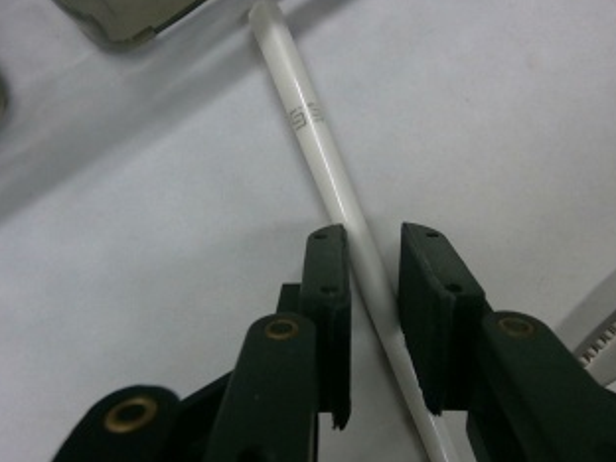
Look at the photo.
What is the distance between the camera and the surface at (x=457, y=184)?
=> 11.3cm
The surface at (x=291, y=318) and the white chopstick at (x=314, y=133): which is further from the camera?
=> the white chopstick at (x=314, y=133)
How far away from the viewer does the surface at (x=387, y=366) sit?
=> 10.9cm
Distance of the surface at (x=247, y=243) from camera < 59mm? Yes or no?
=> no
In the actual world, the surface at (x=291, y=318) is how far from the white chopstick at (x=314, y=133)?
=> 6.5cm
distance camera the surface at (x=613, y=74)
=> 11.6cm
